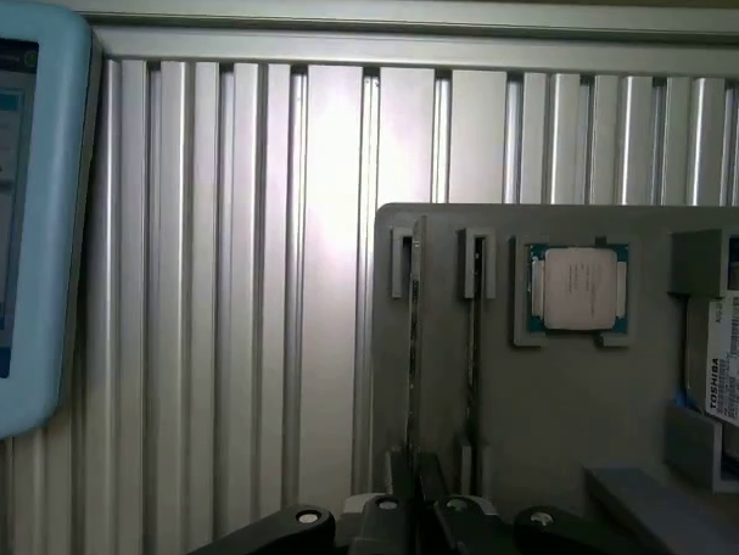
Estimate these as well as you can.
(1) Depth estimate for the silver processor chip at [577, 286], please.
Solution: 24.6 centimeters.
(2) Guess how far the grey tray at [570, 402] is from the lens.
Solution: About 26.0 centimeters.
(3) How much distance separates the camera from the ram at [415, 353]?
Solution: Approximately 25.9 centimeters.
